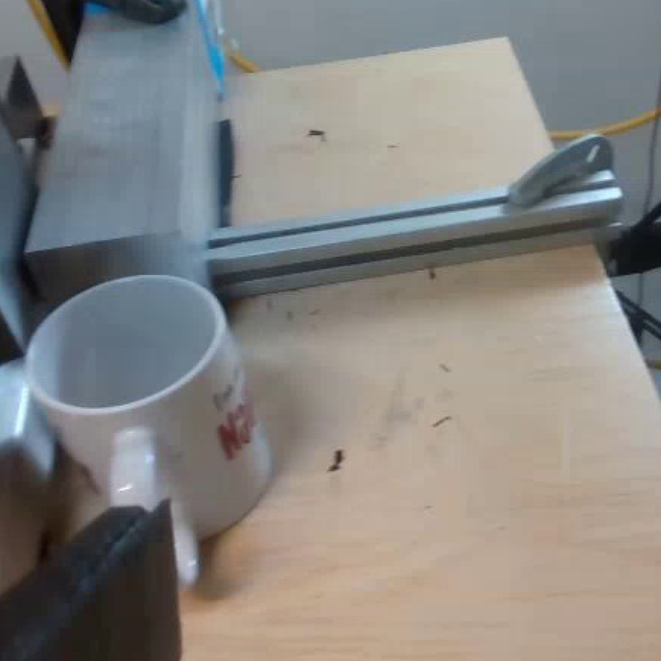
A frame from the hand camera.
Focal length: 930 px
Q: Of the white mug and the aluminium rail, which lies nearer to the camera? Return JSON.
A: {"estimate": "white mug"}
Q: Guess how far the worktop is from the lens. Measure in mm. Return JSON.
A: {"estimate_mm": 430}
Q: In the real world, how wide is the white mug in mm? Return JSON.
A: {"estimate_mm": 77}
